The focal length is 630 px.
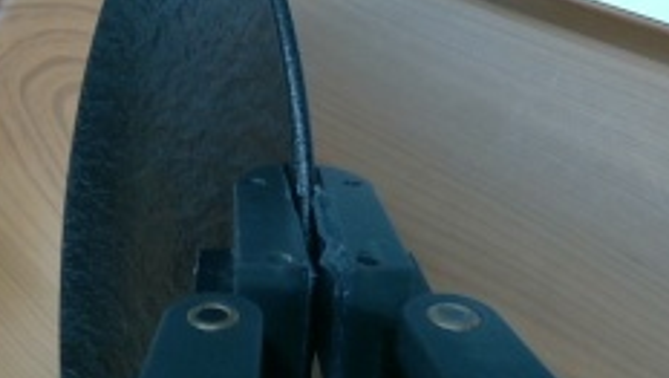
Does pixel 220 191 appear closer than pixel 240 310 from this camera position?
No

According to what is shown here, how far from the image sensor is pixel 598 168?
20.8cm

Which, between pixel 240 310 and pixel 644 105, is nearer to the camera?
pixel 240 310

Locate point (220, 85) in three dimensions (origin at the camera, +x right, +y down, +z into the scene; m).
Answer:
(-0.028, -0.026, 0.152)

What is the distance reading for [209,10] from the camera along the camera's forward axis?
0.156m

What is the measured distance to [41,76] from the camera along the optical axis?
29.9 centimetres

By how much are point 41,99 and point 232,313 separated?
10.51 inches

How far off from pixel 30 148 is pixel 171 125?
0.157 metres

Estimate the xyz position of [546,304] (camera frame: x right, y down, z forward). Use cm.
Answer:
(6.4, 3.5, 20.4)

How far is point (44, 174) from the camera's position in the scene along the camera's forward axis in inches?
11.18

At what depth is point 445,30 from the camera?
234mm

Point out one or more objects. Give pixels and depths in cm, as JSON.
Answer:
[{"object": "tray", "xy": [557, 122], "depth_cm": 21.5}, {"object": "plate", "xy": [191, 122], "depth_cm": 16.5}]

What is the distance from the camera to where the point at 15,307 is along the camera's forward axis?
27.5cm

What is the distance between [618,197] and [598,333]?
41 mm

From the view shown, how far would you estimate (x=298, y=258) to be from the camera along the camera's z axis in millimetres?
81

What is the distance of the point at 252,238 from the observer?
8.5 cm

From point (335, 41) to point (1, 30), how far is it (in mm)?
195
